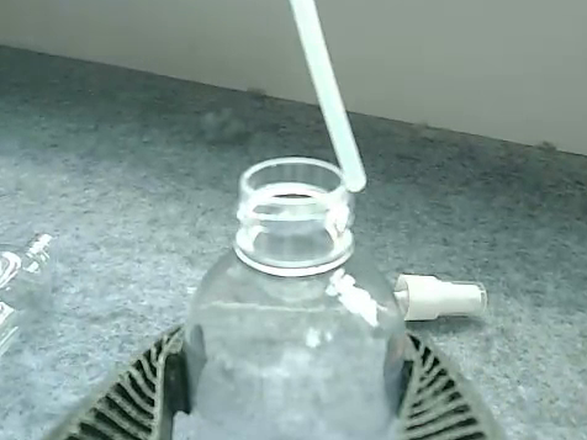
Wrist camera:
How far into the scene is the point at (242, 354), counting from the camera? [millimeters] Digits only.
100
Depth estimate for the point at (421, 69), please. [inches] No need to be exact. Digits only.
17
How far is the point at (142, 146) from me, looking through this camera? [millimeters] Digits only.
434
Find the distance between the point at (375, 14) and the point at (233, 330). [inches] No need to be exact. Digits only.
15
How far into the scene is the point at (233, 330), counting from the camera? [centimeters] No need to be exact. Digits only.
10
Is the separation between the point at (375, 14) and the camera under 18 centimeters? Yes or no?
no
